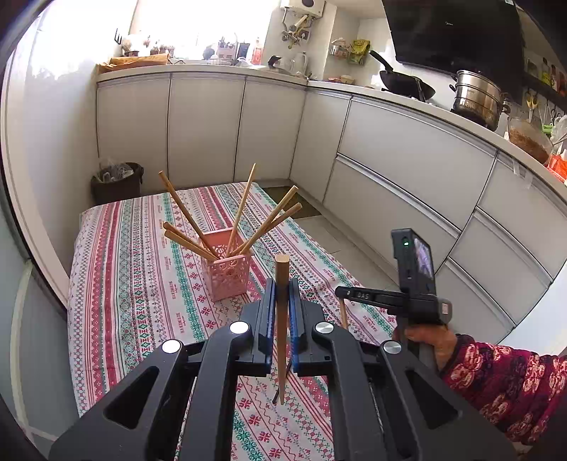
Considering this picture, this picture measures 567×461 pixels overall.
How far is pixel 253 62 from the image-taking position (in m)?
1.323

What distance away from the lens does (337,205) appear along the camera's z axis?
115.3 cm

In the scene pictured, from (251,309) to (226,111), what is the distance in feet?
3.892

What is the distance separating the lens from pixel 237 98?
100.0 cm

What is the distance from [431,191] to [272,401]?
81.6cm

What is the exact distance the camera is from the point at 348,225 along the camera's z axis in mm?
1105

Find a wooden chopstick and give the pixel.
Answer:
[281, 319]

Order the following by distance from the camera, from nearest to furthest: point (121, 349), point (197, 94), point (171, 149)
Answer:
point (121, 349) < point (197, 94) < point (171, 149)

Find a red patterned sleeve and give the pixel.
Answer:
(503, 383)

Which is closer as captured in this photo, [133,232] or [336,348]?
[336,348]

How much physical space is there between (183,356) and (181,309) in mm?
317

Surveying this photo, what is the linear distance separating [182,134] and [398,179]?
1061 millimetres

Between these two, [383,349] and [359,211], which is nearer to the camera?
[383,349]

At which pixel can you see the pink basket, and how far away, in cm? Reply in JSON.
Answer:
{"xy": [226, 273], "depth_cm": 33.2}

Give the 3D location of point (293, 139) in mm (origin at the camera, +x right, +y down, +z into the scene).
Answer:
(69, -601, 1330)

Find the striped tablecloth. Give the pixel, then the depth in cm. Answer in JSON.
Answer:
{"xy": [141, 283], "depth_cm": 34.4}

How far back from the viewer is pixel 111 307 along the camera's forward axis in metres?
0.283

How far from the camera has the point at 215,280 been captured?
33.0cm

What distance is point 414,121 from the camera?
0.659m

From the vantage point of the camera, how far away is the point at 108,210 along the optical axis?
18.99 inches

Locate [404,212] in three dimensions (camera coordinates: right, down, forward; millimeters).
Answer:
(498, -83, 803)
